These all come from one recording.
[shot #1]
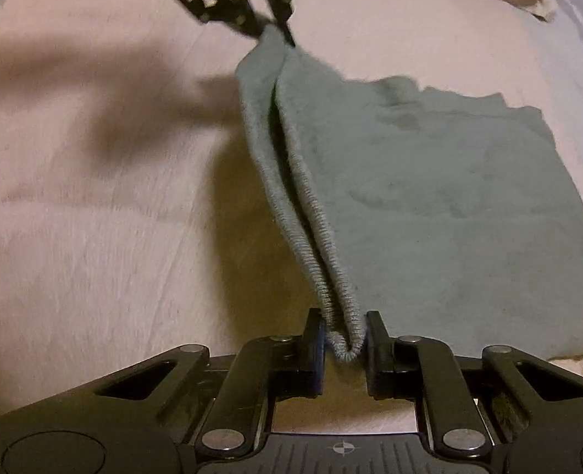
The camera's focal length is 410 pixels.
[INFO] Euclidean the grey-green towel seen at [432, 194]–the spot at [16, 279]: 370mm
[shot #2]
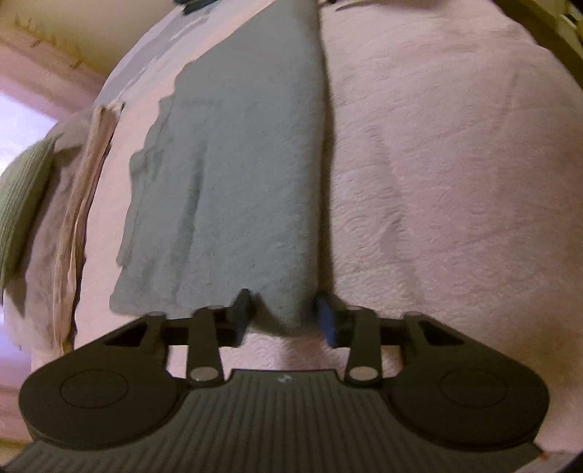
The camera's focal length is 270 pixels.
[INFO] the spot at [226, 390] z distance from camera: 57mm
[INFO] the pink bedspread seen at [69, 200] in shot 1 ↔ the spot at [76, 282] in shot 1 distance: 70mm
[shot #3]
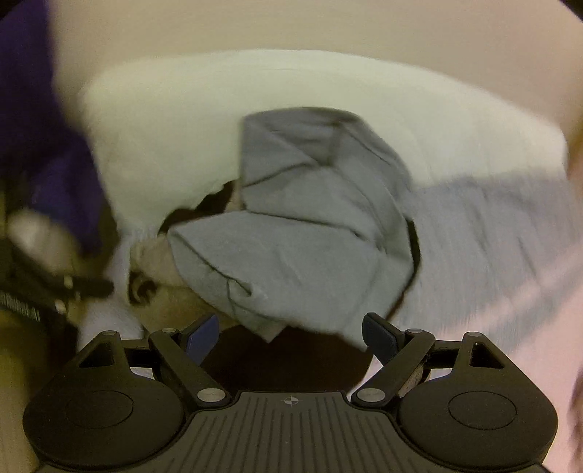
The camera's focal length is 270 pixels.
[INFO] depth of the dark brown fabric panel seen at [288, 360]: 283mm
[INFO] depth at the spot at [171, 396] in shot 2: 51mm
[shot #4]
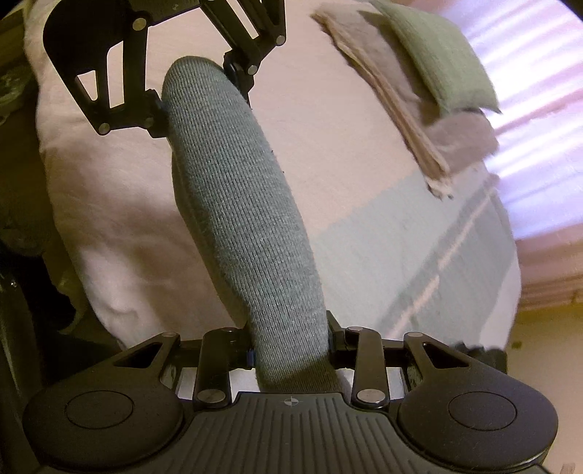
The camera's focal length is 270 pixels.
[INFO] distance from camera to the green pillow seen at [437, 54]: 546mm
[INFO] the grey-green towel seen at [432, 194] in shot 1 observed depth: 362mm
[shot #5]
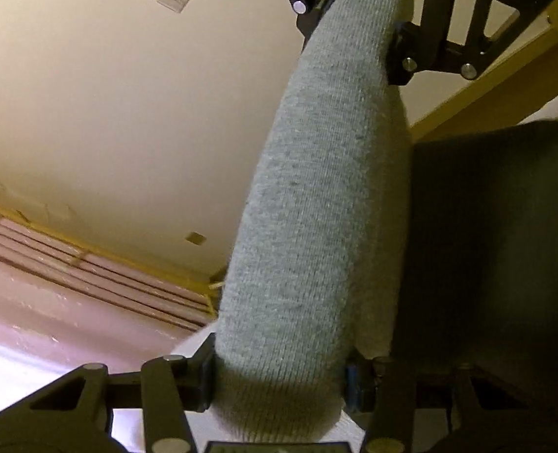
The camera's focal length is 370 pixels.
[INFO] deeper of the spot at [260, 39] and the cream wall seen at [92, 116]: The cream wall seen at [92, 116]
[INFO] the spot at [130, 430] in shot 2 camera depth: 39mm
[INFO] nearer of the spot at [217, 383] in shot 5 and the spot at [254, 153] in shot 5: The spot at [217, 383] in shot 5
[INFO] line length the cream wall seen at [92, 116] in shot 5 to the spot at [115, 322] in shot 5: 995mm
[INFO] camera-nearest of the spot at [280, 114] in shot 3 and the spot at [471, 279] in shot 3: The spot at [280, 114] in shot 3
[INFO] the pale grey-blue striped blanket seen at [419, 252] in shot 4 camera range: 678mm
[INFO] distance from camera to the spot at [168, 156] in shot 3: 349mm
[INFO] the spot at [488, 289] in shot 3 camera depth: 418mm
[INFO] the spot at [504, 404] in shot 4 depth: 43mm
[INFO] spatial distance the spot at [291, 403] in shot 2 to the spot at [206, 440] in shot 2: 21mm
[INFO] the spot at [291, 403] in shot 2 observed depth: 53mm
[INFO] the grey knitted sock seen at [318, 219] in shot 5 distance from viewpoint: 119mm
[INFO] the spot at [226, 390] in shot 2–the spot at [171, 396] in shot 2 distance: 14mm
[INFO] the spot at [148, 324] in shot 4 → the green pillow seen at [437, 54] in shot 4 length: 948mm
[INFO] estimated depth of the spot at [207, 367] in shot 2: 64mm
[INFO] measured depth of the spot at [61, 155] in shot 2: 501mm
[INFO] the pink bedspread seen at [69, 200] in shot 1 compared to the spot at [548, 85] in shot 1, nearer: The pink bedspread seen at [69, 200] in shot 1
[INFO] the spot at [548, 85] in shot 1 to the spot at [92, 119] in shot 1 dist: 601mm
